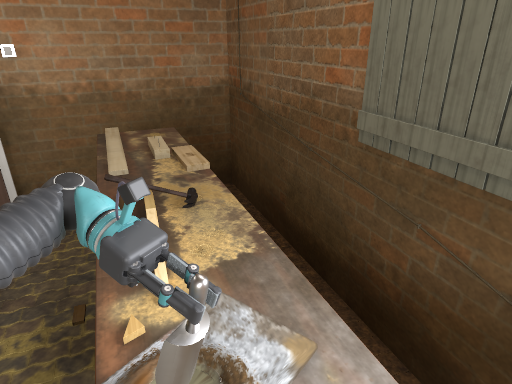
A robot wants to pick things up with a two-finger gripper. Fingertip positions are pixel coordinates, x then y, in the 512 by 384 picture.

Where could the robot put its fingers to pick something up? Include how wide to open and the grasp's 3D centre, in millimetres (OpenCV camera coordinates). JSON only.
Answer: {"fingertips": [[116, 331], [157, 328]], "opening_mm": 76, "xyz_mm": [-225, 262, 663]}

